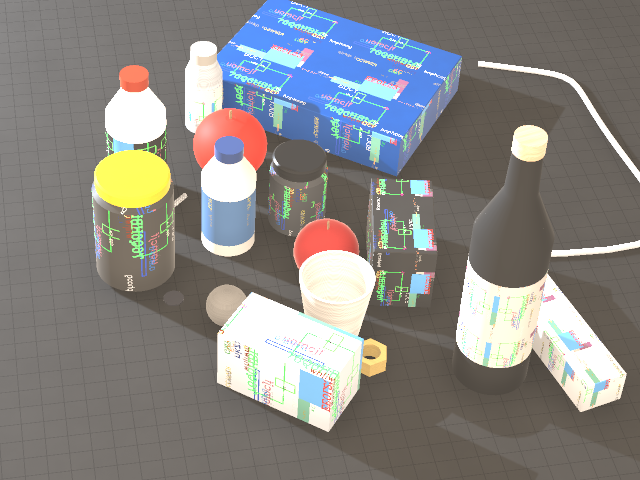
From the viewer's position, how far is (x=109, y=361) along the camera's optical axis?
1.588 m

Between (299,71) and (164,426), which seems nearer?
(164,426)

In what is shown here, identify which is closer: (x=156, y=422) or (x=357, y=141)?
(x=156, y=422)

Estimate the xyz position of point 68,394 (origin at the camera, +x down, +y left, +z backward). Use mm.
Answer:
(150, 245, -1554)

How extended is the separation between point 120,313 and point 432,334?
0.321 metres

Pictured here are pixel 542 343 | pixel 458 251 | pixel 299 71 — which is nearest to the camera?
pixel 542 343

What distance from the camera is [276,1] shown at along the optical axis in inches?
77.35

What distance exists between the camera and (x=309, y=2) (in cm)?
205.8

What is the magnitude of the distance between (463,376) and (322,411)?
0.156 m

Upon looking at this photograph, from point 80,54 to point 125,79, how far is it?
12.72 inches

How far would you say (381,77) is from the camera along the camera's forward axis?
1.863 m

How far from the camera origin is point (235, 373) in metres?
1.550

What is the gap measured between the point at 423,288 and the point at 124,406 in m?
0.331

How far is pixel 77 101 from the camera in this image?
1.886m

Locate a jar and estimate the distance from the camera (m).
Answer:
(134,220), 1.584 m

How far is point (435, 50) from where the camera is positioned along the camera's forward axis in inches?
75.07

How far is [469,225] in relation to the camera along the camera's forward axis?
1.761 m

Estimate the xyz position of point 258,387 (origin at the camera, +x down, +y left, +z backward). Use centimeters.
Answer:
(14.3, 6.0, -154.5)
